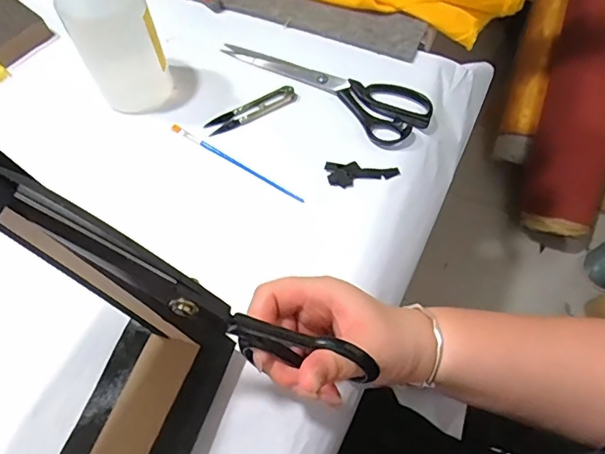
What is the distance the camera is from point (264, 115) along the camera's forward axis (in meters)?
0.52

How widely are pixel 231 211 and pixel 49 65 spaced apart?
0.900 feet

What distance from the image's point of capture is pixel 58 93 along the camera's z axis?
54.7 cm

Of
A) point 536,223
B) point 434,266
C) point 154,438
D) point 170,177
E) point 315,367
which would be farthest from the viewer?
point 434,266

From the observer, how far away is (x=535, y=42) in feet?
4.22

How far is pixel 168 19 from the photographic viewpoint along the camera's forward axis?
58.2 centimetres

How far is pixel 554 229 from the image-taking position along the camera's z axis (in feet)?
3.67

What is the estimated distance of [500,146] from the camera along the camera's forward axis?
1.27 meters

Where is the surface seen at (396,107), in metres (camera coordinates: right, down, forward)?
(0.097, -0.124, 0.513)

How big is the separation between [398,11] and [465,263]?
2.680 feet

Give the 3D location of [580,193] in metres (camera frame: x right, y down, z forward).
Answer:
(0.678, -0.081, 1.210)

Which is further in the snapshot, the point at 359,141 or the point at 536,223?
the point at 536,223

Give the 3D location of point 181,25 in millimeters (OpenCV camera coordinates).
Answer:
(-142, -235, 580)

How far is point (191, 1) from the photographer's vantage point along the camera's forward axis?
59.8 centimetres

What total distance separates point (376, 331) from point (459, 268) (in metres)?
0.99

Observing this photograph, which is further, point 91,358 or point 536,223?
point 536,223

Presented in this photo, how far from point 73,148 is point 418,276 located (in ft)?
3.04

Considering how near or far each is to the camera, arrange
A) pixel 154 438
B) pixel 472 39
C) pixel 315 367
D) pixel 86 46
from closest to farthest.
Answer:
pixel 315 367, pixel 154 438, pixel 86 46, pixel 472 39

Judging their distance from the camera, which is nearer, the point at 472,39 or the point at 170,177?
the point at 170,177

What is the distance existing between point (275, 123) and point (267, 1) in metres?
0.18

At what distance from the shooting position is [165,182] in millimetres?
514

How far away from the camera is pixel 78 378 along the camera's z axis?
40.5 centimetres

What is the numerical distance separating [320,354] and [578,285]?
1.07 meters
